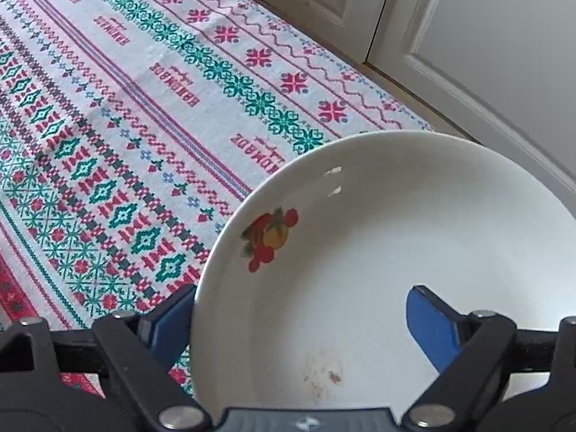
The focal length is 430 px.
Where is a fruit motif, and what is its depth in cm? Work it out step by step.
Position in the image: (269, 231)
Edge pixels: (247, 256), (294, 209)
Size in the image = sqrt((294 - 247)^2 + (256 - 209)^2) = 66 px
True size ≈ 2.6 cm
Depth = focal length * true size / size in the image = 430 * 2.6 / 66 = 16.9 cm
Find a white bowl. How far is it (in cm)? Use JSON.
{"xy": [386, 213], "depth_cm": 18.1}
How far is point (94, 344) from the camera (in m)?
0.09
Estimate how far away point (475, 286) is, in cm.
17.6
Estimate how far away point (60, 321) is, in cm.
16.1
